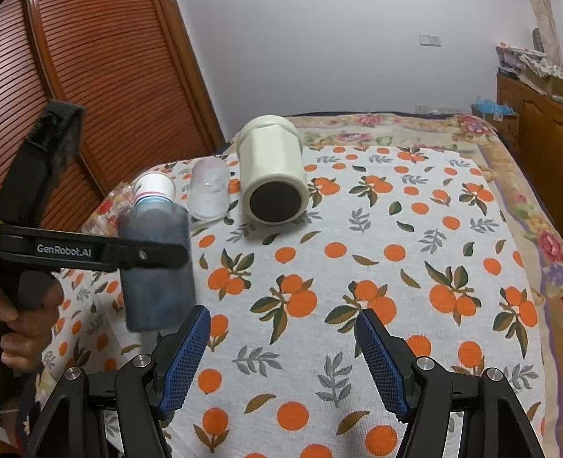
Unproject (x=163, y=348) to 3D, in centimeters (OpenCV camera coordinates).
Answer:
(-4.2, 4.2, 7.8)

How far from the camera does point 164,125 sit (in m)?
1.072

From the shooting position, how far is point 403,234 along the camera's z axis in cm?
23.5

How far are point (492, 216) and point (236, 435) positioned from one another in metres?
0.323

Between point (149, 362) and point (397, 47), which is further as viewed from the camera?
point (397, 47)

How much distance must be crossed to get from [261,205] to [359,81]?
200.8 cm

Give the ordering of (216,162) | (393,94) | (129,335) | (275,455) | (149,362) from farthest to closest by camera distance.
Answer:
(393,94) → (216,162) → (129,335) → (275,455) → (149,362)

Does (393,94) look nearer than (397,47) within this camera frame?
No

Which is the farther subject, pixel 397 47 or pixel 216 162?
pixel 397 47

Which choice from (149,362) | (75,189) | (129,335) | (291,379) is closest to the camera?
(149,362)

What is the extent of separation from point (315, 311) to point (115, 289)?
0.245m

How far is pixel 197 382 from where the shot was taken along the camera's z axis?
0.548ft

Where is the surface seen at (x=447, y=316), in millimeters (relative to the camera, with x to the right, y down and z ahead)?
(128, 65, 161)

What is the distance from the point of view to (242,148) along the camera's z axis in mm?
311

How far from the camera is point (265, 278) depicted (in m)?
0.234

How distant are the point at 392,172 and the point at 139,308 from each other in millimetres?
327

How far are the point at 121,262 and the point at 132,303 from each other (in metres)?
0.042

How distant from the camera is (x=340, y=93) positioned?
6.193 feet

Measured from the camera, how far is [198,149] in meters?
1.319

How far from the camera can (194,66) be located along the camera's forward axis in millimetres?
1912

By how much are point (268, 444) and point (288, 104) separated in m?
2.331

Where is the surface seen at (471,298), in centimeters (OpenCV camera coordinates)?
(15.6, 5.5, 16.3)

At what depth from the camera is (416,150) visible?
0.351m
